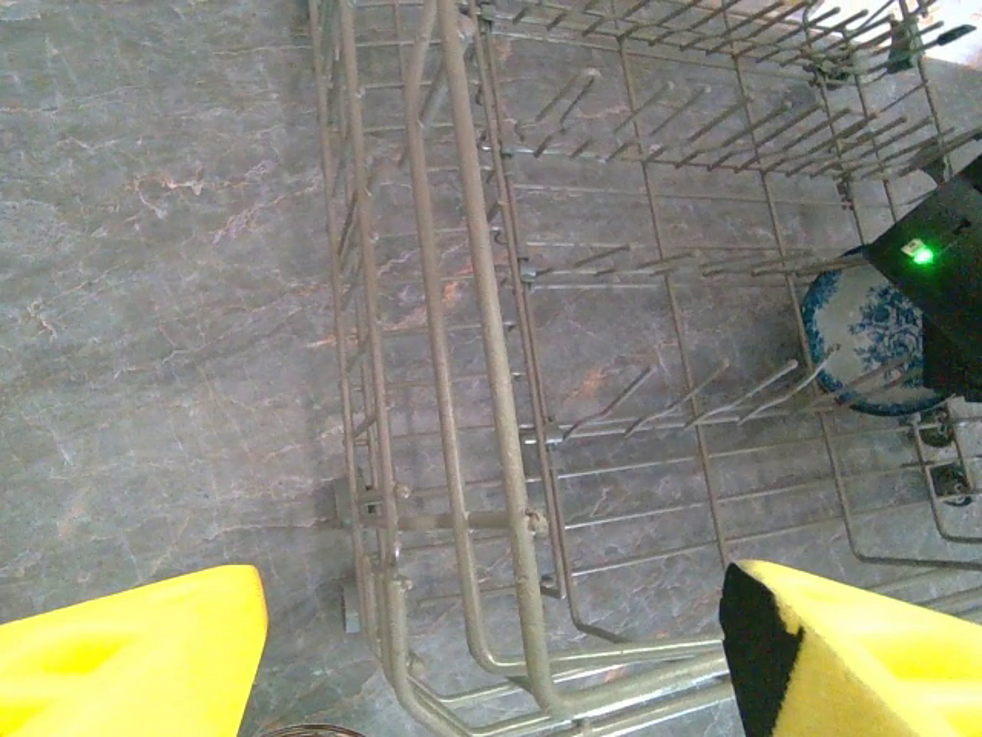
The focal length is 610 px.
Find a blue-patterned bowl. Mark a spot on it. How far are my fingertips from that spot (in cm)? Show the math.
Where the fingertips would meet: pixel (491, 593), depth ≈ 9.4 cm
Blue-patterned bowl: pixel (853, 310), depth ≈ 44.0 cm
Ahead = object depth − fingertip depth = 44.0 − 9.4 = 34.6 cm
Right of the fingertips ≈ 27.1 cm
Down from the fingertips ≈ -7.8 cm
Total distance = √(ahead² + right² + down²) = √(34.6² + 27.1² + (-7.8)²) = 44.6 cm
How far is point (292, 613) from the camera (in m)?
0.316
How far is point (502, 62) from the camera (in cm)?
45.3
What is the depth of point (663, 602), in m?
0.387
